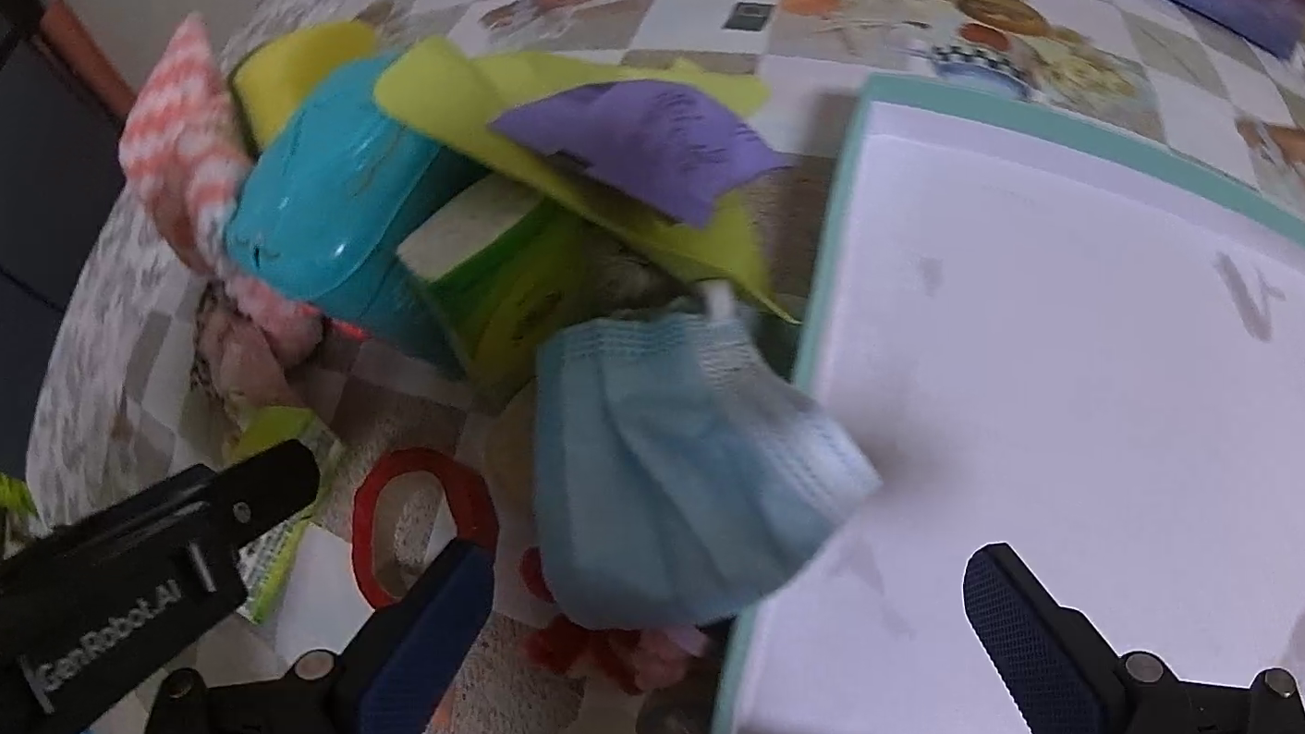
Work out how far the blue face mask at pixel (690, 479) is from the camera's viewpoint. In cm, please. 11.8 centimeters
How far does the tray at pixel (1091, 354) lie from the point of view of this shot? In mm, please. 162 millimeters
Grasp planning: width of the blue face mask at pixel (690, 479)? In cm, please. 7.0 centimeters
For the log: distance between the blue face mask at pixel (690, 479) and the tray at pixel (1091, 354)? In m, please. 0.141 meters
